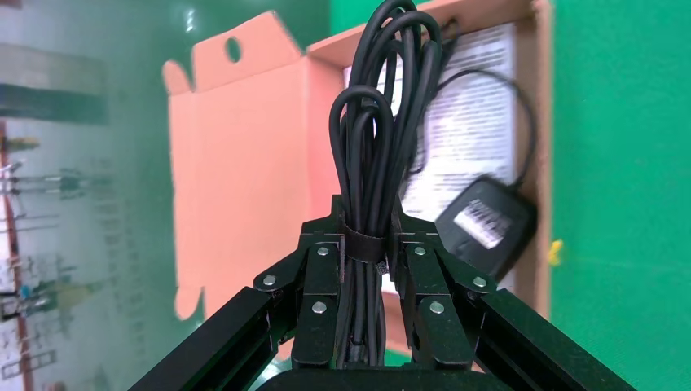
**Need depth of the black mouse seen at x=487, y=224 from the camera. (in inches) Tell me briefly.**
Measured from the camera, the black mouse seen at x=487, y=224 is 9.0 inches away.

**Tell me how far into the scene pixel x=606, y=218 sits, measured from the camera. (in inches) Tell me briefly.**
Pixel x=606, y=218 has a depth from the camera of 8.0 inches.

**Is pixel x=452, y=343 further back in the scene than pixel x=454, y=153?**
no

